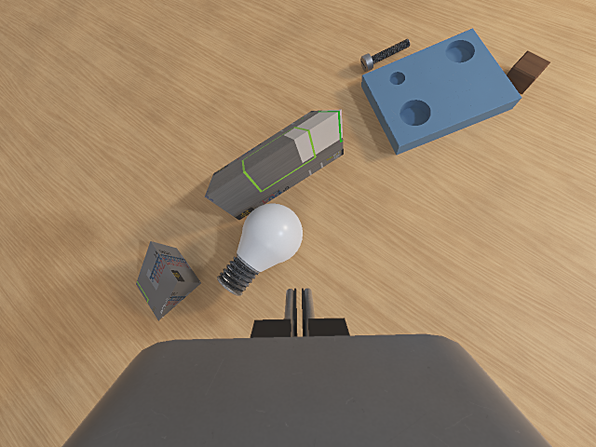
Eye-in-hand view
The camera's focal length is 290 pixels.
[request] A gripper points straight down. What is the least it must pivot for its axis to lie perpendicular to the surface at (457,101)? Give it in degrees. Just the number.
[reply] 0
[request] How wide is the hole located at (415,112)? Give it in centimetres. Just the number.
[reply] 2.6
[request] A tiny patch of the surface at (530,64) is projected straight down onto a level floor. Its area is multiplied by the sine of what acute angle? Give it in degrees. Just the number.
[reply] 90
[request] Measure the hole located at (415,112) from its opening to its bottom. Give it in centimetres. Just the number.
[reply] 1.1
